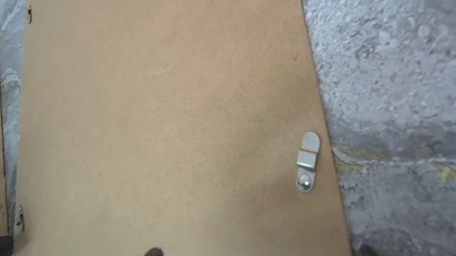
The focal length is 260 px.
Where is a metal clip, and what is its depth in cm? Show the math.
Location: (310, 143)
Edge pixels: (302, 191), (311, 132)
Span in the image = sqrt((311 - 302)**2 + (191 - 132)**2) = 60 px
Actual span ~ 2.4 cm
Distance = focal length * actual span / span in the image = 260 * 2.4 / 60 = 10.4 cm
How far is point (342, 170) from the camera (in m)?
0.102
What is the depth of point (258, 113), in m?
0.122
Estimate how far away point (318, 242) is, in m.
0.104
